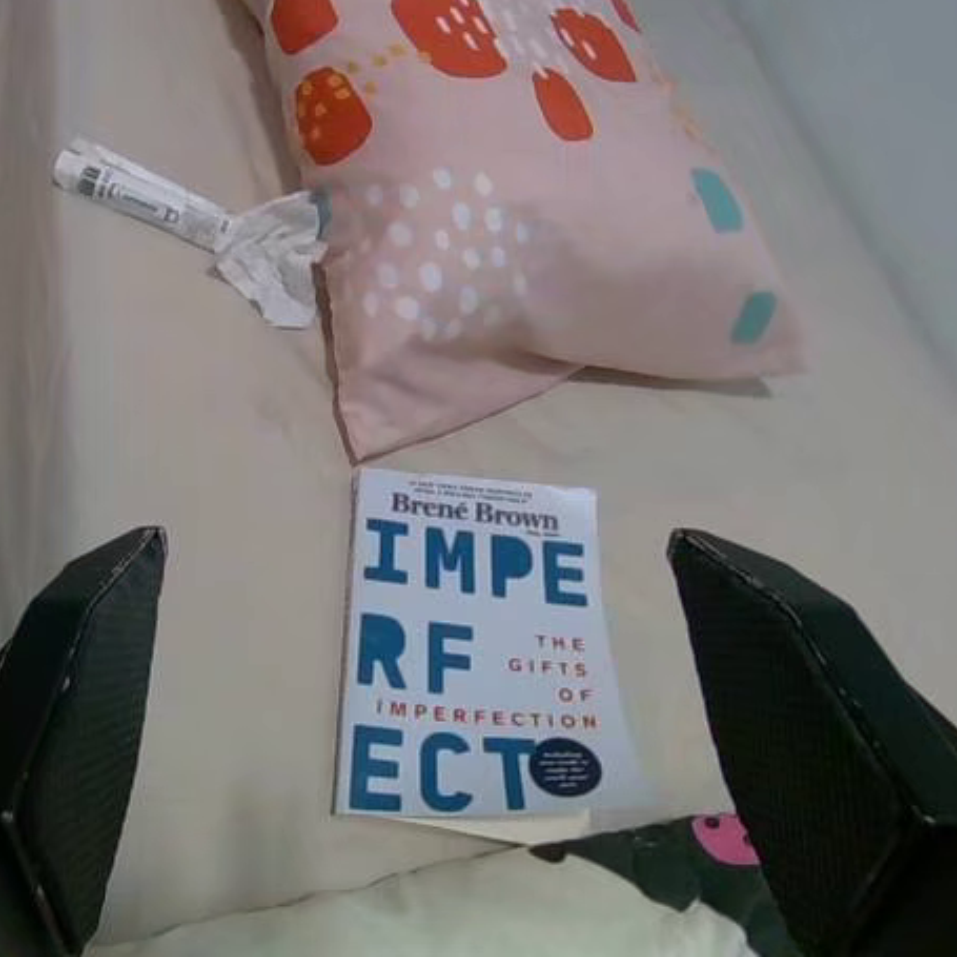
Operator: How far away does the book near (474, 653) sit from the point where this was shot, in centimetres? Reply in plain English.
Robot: Along the camera's viewing axis, the book near (474, 653) is 48.0cm out.
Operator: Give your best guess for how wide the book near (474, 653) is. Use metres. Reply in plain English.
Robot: The book near (474, 653) is roughly 0.148m across.
